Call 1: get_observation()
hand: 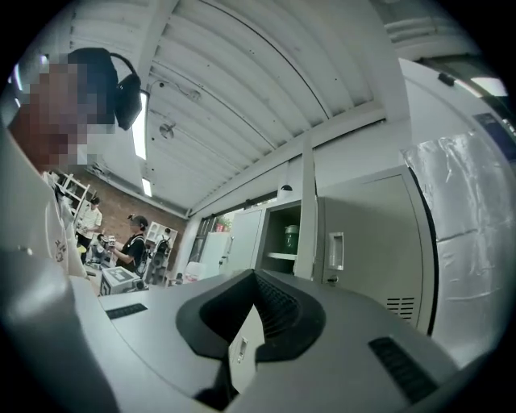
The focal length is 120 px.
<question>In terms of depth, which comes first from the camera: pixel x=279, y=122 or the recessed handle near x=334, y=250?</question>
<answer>The recessed handle near x=334, y=250</answer>
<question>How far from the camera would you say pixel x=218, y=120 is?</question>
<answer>Approx. 1.25 m</answer>
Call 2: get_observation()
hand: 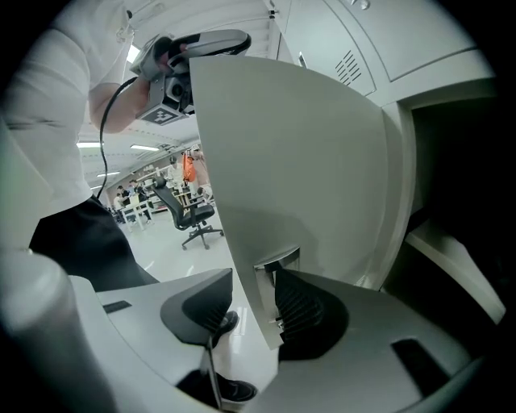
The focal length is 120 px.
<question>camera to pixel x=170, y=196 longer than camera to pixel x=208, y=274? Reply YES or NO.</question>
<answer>YES</answer>
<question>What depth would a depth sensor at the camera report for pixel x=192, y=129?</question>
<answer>Approx. 3.62 m</answer>
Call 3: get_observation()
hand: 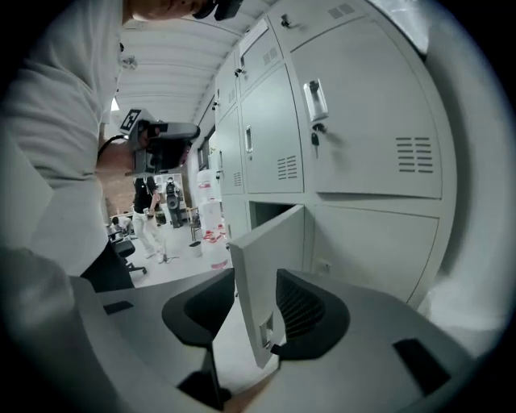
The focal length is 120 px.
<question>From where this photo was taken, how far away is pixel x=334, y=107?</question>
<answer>Approx. 0.19 m</answer>
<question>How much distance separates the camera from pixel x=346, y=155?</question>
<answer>Approx. 0.19 m</answer>
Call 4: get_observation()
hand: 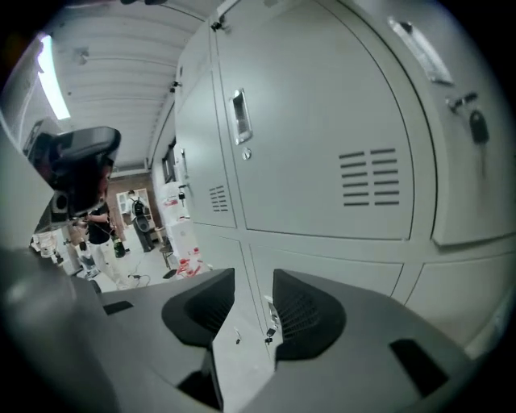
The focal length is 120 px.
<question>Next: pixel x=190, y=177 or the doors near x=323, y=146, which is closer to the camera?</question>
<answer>The doors near x=323, y=146</answer>
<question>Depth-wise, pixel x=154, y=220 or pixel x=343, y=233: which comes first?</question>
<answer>Pixel x=343, y=233</answer>
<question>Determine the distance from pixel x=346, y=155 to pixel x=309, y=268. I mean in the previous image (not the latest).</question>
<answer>Approx. 0.31 m</answer>
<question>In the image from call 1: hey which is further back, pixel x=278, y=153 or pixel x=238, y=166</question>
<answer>Pixel x=238, y=166</answer>
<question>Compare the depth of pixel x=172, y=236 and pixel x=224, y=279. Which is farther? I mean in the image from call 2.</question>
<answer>Pixel x=172, y=236</answer>
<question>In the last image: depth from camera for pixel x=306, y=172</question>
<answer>Approx. 0.15 m</answer>
